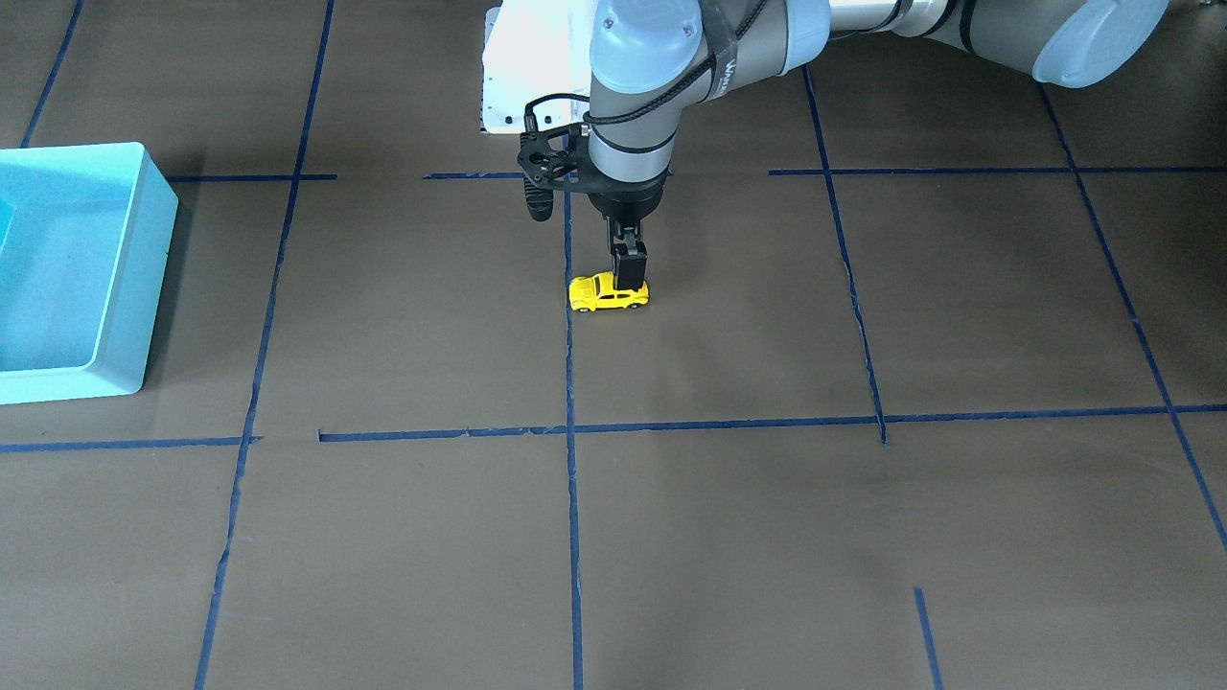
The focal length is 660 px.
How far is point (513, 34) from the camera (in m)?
1.009
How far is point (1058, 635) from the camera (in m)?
0.758
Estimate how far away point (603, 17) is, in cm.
45.4
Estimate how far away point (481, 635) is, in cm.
73.1
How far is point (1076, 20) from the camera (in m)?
0.618
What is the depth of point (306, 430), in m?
0.818
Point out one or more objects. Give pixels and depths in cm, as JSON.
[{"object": "turquoise plastic storage bin", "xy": [86, 230], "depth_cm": 91.8}]
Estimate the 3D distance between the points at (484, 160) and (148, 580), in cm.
68.9
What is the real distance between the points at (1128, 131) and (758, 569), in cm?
96.5
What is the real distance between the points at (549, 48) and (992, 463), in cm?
83.2
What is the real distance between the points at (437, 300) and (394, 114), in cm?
33.7
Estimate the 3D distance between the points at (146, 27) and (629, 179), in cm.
99.9
